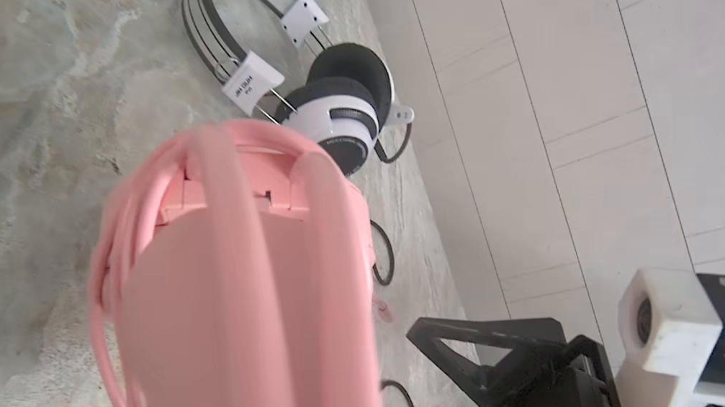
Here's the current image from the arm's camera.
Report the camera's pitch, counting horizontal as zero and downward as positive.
30°
